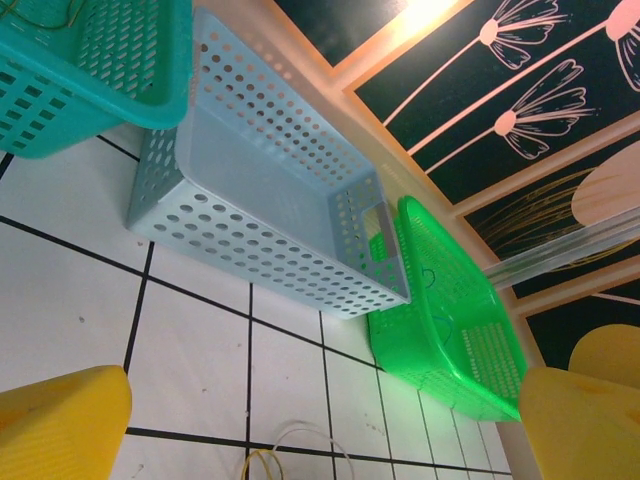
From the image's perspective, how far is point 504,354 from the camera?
0.681 meters

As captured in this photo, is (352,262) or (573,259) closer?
(352,262)

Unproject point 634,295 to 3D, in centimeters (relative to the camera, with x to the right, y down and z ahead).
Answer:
(58.4, 9.8, 72.2)

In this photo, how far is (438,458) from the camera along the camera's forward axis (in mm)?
491

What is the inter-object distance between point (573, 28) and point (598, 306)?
20.81 inches

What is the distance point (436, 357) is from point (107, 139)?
1.173 ft

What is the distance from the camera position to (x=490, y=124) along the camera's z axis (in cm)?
57.0

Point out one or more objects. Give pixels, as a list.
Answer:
- bright green plastic basket [470, 370]
- teal mesh plastic basket [90, 100]

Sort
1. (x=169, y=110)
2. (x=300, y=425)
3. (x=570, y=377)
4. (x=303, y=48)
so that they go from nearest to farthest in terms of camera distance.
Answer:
(x=570, y=377) → (x=169, y=110) → (x=300, y=425) → (x=303, y=48)

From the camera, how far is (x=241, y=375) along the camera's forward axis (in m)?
0.306

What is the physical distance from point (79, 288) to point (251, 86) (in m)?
0.268

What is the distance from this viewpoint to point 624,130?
1.959 feet

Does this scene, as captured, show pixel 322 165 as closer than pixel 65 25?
No

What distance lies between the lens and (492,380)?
66.6cm

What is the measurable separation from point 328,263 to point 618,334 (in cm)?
67.5

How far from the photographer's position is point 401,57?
479 millimetres

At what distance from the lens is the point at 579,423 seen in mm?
75

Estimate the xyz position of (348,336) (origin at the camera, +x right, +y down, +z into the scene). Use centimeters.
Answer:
(3.5, 10.8, 45.3)
